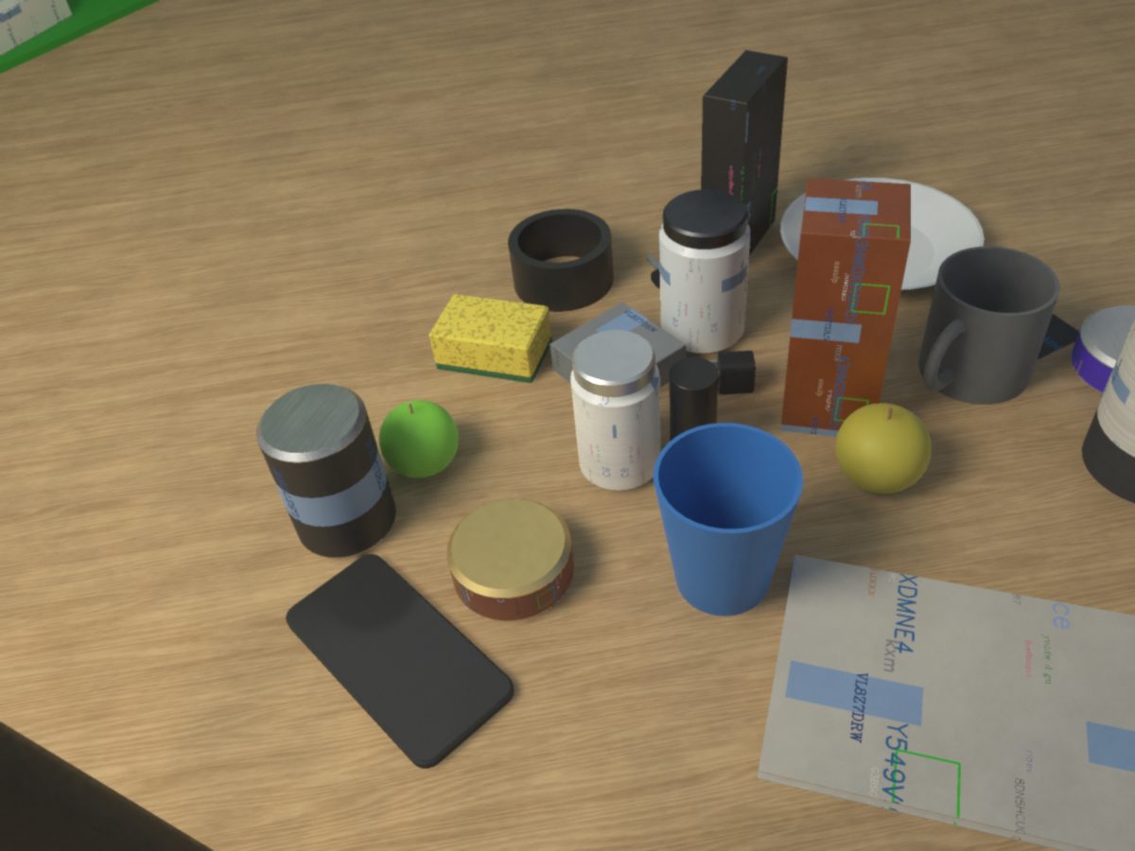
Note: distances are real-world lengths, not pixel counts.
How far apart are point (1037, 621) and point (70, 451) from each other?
29.11 inches

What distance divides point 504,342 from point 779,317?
0.245 metres

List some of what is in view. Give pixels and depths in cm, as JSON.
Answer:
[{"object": "can", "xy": [327, 469], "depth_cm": 65.5}]

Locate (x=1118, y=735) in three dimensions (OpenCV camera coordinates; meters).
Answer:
(0.316, 0.178, 0.573)

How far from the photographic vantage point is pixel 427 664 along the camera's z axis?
0.645 meters

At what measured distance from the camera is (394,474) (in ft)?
2.551

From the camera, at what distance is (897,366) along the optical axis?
32.23 inches

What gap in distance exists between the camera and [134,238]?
1.046 meters

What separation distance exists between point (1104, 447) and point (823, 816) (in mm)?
339

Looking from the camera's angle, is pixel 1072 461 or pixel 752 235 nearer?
pixel 1072 461

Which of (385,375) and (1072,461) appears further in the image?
(385,375)

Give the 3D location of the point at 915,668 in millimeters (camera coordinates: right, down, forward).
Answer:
(213, 149, 613)

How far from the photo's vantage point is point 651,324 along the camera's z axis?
2.733 ft

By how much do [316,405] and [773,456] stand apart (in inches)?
12.03

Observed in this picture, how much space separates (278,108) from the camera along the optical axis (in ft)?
4.037

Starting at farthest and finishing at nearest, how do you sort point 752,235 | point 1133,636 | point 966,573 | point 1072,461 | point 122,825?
point 752,235, point 1072,461, point 966,573, point 1133,636, point 122,825

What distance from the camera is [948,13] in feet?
4.166

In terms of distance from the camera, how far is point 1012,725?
22.93 inches
